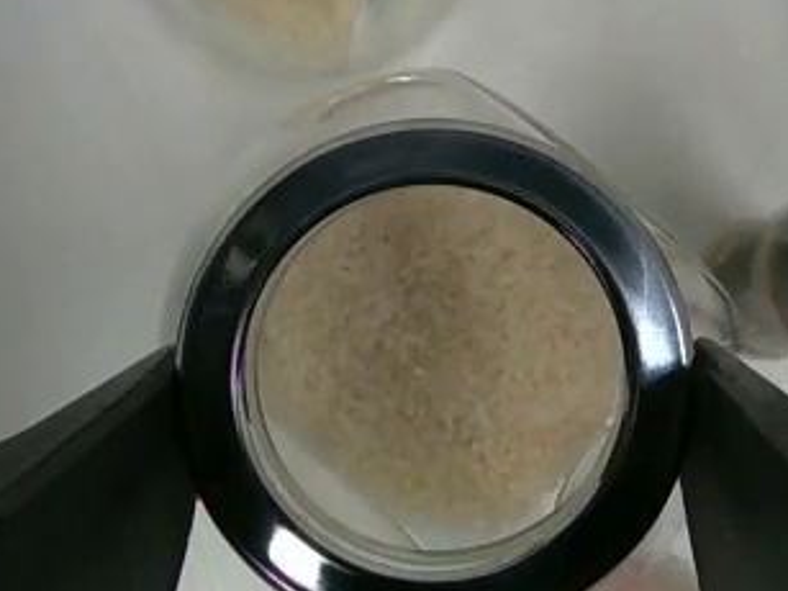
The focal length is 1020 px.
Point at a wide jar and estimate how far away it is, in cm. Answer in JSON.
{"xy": [435, 355], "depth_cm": 13.6}
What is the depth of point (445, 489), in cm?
13.6
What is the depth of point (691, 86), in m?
0.303
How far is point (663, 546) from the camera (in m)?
0.286
